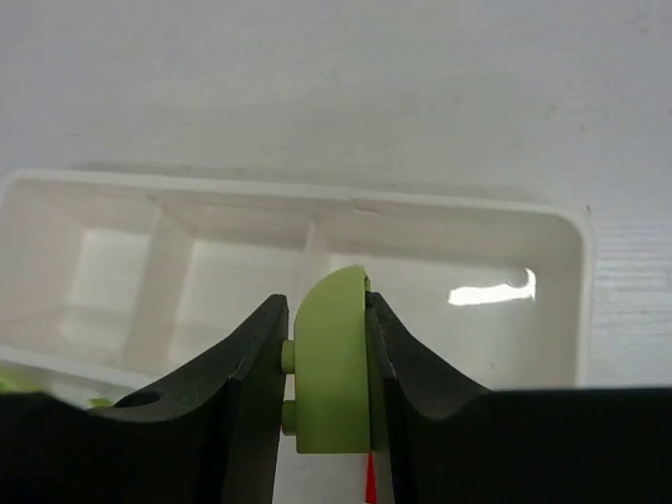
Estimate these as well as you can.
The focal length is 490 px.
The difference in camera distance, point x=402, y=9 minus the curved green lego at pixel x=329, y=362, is 18 cm.
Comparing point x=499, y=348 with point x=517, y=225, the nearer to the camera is point x=517, y=225.
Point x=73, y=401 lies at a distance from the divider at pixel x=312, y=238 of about 18 cm.
